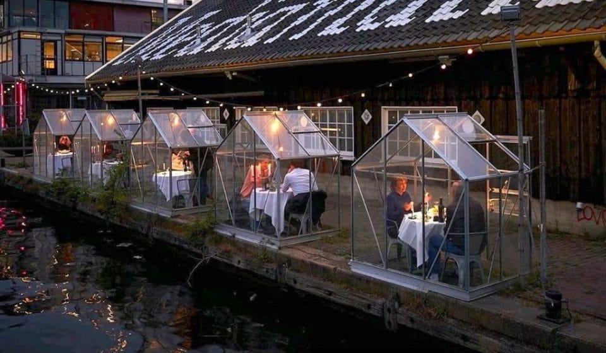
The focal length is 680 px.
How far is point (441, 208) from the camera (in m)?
8.85
